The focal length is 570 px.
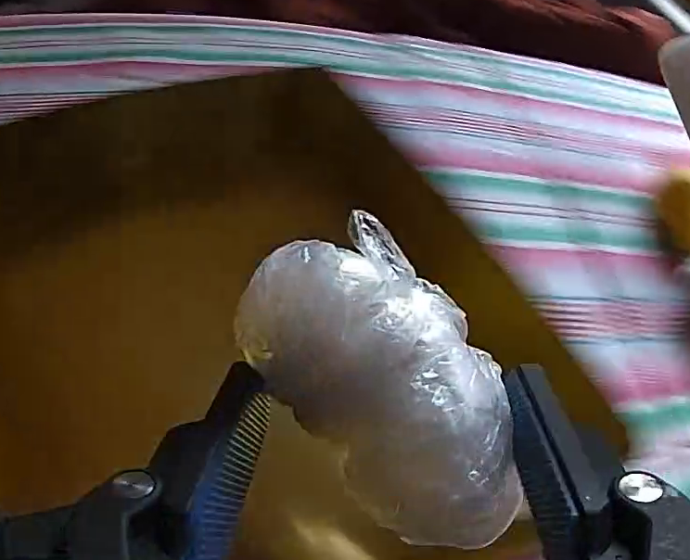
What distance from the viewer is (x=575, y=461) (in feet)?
0.276

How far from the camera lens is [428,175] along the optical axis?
29.2cm

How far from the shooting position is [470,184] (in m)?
0.369

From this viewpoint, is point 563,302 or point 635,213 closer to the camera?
point 563,302

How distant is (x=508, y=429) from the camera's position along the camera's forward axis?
11.0 cm

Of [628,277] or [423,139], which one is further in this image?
[423,139]

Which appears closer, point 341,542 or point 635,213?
point 341,542

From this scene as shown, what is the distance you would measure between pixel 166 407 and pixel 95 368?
0.040 meters

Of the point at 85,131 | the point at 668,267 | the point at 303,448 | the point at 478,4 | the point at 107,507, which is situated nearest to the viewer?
the point at 107,507

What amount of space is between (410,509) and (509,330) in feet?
0.556

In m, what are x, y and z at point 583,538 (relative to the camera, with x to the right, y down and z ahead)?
(0.033, 0.038, 0.071)

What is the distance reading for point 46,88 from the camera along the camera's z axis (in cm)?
36.6

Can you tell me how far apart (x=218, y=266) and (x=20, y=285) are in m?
0.108

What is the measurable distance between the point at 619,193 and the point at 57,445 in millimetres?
410

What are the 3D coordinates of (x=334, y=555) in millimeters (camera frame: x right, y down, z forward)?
(-6, 111, 210)

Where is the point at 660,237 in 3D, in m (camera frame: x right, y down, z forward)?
(0.234, -0.027, 0.377)

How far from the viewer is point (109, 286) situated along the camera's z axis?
272mm

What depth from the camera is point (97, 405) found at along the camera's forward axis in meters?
0.233

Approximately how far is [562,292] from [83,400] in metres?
0.264

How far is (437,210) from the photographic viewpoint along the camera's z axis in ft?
0.960

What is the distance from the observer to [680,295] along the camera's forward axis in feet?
1.114

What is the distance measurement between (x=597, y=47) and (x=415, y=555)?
2.081 ft

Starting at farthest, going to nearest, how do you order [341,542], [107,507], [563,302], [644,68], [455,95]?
1. [644,68]
2. [455,95]
3. [563,302]
4. [341,542]
5. [107,507]
